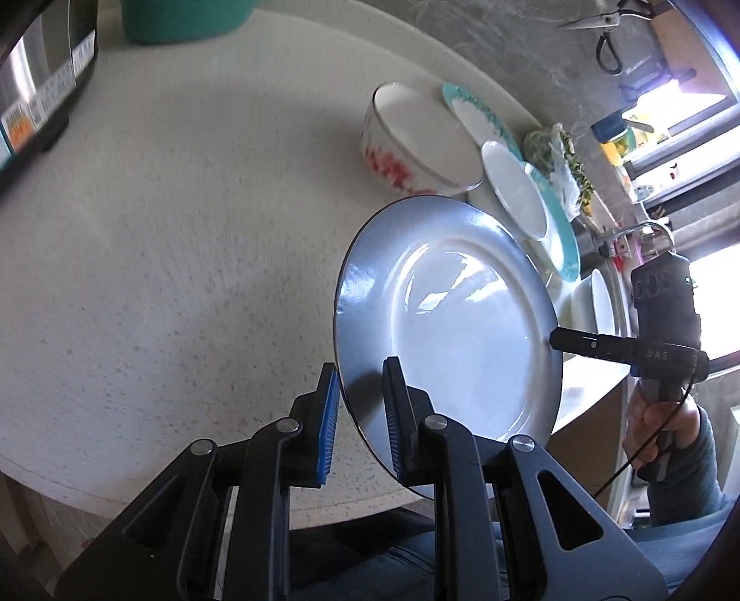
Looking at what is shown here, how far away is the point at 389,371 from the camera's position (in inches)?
4.31

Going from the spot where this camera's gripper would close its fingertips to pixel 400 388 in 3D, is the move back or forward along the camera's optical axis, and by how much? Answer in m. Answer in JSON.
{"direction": "back", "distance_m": 0.032}

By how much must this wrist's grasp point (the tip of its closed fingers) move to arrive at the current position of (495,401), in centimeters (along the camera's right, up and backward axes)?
(8.9, -3.4, -3.9)

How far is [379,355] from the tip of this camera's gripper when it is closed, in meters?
0.012

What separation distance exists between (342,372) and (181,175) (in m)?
0.225

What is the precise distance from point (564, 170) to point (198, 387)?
30.43 inches

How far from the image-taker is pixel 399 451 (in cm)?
7.1

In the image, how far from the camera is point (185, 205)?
0.634ft

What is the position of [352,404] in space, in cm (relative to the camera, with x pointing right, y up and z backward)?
(-0.5, -4.4, -11.4)

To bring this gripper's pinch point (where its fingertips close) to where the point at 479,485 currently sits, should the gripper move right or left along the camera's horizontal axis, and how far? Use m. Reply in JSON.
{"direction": "right", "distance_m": 0.026}

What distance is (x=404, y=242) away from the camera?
15.1 cm

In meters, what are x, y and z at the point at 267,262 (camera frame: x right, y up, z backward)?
(-0.081, 0.031, -0.220)

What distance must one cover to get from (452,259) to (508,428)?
0.124 meters

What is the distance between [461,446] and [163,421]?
0.649 ft

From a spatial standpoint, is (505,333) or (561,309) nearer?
(505,333)

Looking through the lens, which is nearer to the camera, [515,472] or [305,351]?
[515,472]

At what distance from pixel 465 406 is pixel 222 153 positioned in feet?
0.956

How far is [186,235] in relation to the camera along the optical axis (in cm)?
19.0

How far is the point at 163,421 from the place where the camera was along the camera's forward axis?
15.1 centimetres

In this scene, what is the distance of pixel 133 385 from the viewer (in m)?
0.146

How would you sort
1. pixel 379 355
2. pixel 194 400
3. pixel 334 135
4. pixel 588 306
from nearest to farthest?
pixel 379 355 → pixel 194 400 → pixel 334 135 → pixel 588 306

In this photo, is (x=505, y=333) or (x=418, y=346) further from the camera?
(x=505, y=333)

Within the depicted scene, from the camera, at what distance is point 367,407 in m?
0.117

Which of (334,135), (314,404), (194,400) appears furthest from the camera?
(334,135)

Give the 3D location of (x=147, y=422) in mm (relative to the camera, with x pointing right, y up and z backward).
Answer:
(-158, -89, -145)

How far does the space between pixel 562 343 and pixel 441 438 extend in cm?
19.5

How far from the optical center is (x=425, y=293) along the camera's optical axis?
15.9 centimetres
